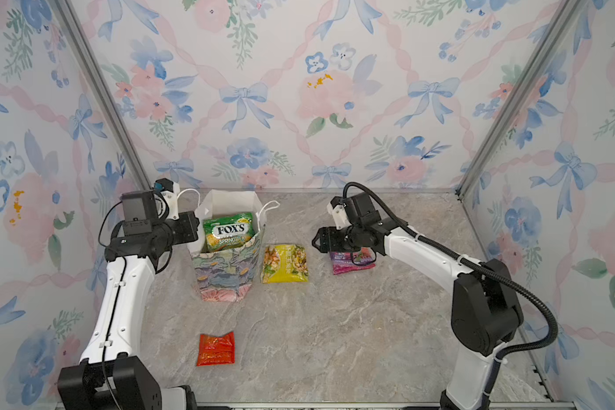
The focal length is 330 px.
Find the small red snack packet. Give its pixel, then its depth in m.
(212, 350), 0.847 m
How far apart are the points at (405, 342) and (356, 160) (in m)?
0.620
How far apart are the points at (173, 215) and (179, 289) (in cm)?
34.3
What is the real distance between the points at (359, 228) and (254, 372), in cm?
44.6
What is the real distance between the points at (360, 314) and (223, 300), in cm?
39.4
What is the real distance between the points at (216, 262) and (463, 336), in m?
0.532
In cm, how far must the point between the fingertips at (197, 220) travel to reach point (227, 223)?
8.2
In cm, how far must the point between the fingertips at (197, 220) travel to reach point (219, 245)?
8.6
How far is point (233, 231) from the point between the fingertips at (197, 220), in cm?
9.9
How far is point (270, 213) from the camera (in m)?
1.165
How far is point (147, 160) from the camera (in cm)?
115.6
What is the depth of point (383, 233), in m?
0.664
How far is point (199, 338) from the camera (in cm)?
88.1
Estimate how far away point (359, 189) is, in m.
0.732
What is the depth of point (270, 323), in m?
0.911
